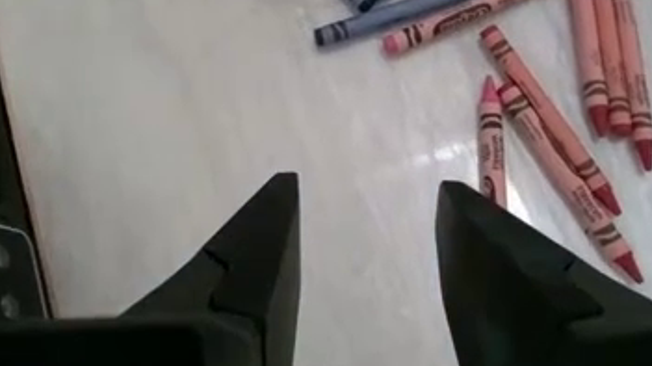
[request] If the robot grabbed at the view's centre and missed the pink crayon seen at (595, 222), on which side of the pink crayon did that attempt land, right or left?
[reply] Left.
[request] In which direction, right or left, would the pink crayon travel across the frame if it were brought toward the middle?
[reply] Left.
